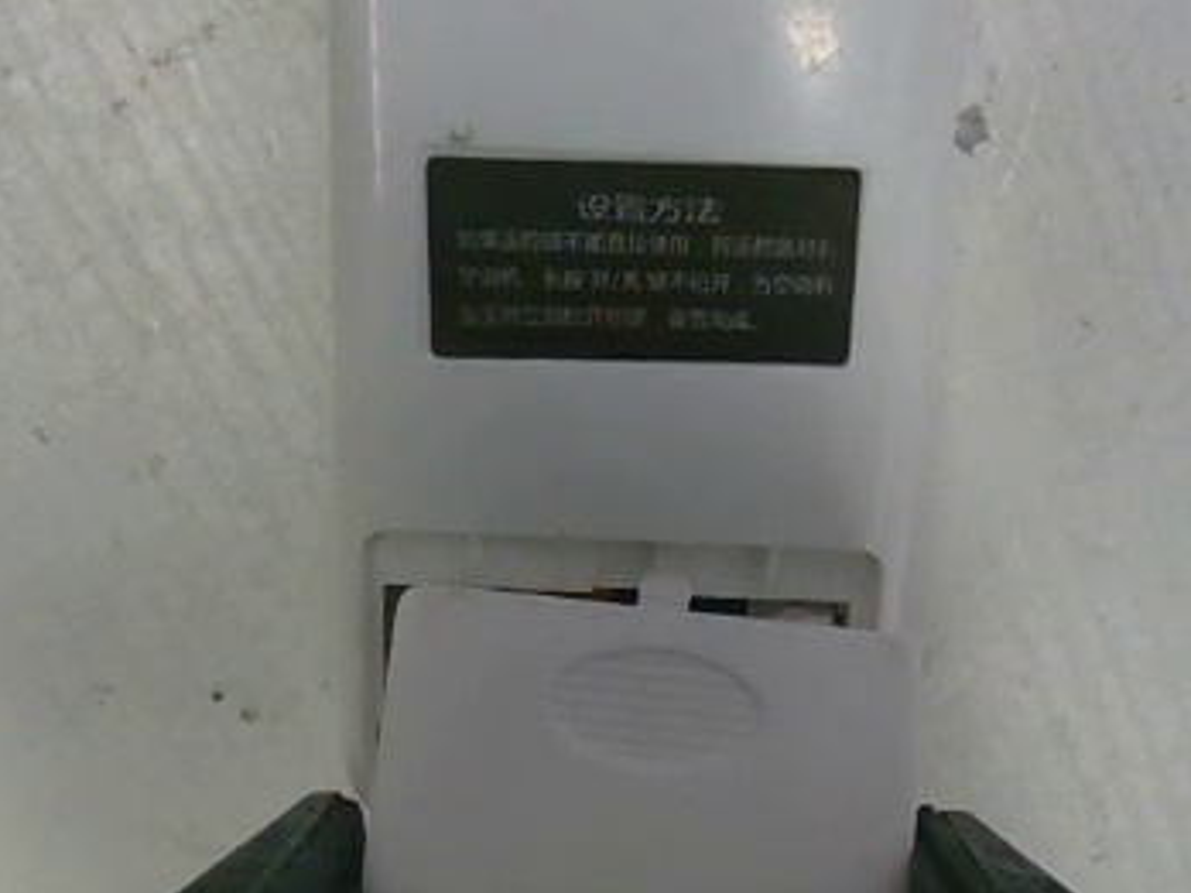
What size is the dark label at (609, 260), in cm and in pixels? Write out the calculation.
Real size ≈ 3.7 cm
Edges: (427, 257), (855, 265)
Size in pixels = √((855 - 427)² + (265 - 257)²) = 428 px
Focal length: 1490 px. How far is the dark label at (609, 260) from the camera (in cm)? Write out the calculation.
Depth = focal length · real size / size in pixels = 1490 · 3.7 / 428 = 12.9 cm
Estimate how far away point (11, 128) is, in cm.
13.9
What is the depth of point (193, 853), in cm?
16.9
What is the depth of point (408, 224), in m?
0.127
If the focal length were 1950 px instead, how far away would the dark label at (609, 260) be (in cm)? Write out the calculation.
Depth = focal length · real size / size in pixels = 1950 · 3.7 / 428 = 16.9 cm
